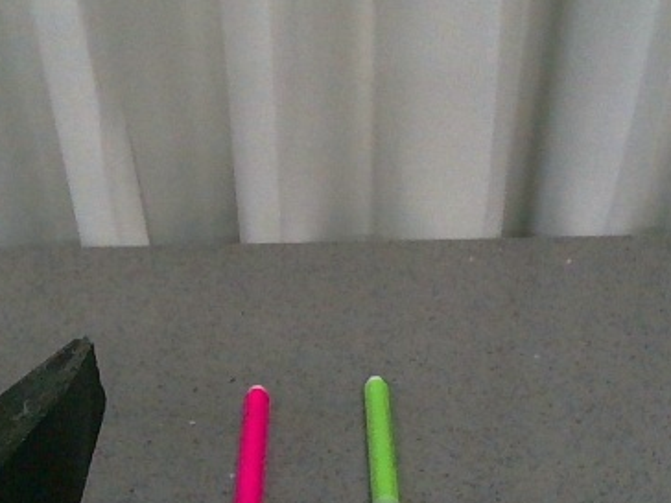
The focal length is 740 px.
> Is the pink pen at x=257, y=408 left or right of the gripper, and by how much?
5.5 centimeters to the left
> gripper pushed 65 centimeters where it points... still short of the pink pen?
no
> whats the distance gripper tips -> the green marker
35.3 centimeters
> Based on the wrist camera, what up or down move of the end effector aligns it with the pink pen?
28.2 centimeters down
